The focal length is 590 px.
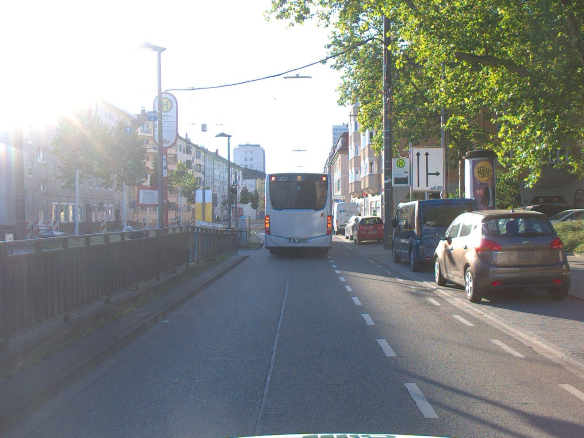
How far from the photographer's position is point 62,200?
5865cm

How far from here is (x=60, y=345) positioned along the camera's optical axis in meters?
6.18

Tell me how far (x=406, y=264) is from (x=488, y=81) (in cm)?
890

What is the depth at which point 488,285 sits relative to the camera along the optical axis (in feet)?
33.4

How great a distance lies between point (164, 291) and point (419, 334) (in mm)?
5078

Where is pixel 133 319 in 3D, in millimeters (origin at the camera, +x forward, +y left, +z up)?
(8171, 2169, -1304)

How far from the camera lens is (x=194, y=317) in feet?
29.9

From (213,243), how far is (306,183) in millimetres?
4898

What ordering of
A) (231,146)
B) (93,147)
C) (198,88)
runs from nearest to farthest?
(231,146), (198,88), (93,147)

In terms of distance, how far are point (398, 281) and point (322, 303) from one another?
13.4 feet

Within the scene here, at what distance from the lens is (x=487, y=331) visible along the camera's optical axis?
797 centimetres

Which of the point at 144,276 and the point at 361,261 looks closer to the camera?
the point at 144,276

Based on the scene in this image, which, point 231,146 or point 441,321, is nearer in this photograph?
point 441,321

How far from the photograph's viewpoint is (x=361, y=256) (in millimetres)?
23521

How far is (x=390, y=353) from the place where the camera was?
671 centimetres

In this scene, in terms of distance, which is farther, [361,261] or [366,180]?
[366,180]

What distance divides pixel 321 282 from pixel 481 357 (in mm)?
7734

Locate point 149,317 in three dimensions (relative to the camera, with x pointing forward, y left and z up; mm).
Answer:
(8500, 2023, -1330)

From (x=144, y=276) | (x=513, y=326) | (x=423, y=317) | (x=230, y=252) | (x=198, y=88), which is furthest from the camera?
(x=198, y=88)

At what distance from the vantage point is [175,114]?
1331cm

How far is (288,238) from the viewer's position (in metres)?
21.7

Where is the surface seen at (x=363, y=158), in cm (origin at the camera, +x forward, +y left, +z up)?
(6051, -736, 599)

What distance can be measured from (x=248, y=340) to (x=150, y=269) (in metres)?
3.74
